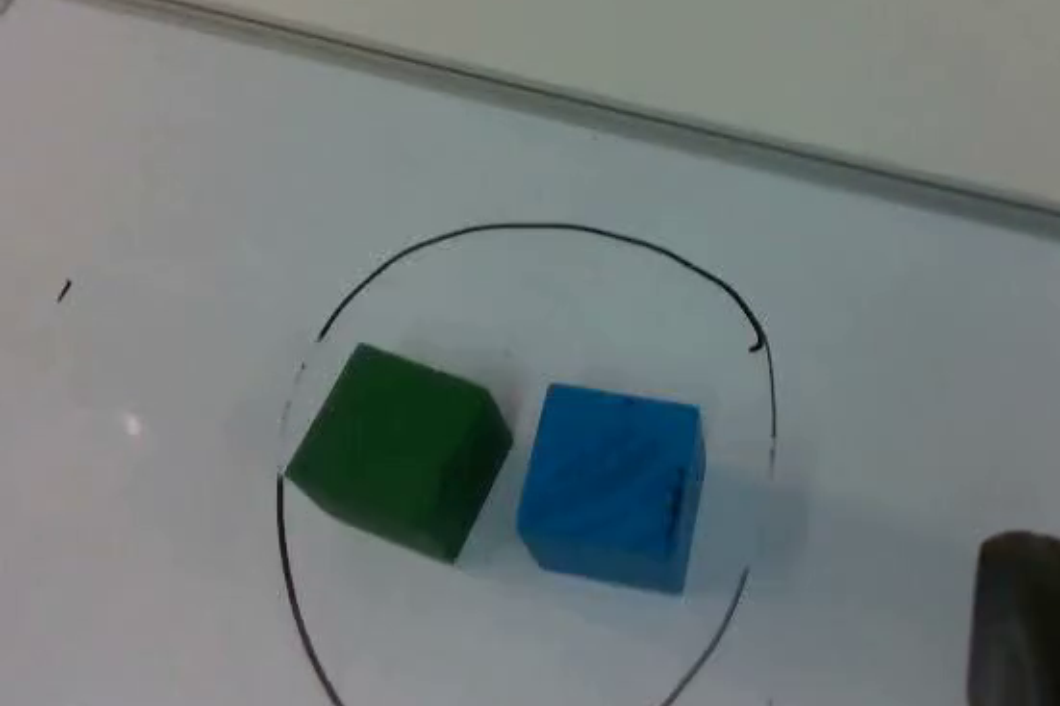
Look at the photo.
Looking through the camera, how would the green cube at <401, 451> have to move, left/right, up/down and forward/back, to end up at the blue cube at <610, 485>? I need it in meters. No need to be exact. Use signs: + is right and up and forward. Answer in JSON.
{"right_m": 0.07, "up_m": -0.01, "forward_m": -0.01}

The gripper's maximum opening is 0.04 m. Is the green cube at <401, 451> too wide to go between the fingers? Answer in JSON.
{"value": true}

